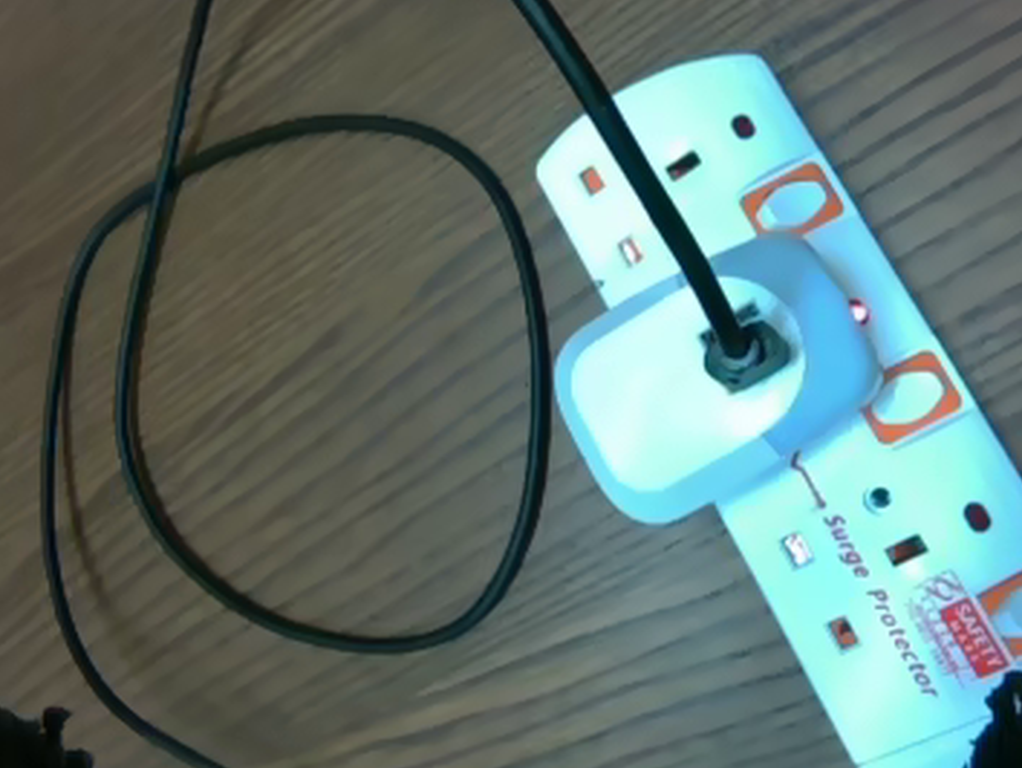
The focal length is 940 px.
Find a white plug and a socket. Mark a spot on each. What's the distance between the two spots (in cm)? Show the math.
White plug: at (685, 399), depth ≈ 20.5 cm
Socket: at (893, 593), depth ≈ 21.9 cm
Offset in the image plane ≈ 6.8 cm
Depth offset = 21.9 - 20.5 = 1.4 cm
Total distance = √(offset in the image plane² + depth offset²) = √(6.8² + 1.4²) = 6.9 cm
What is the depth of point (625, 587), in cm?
27.2
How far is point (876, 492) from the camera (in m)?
0.22
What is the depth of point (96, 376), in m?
0.36
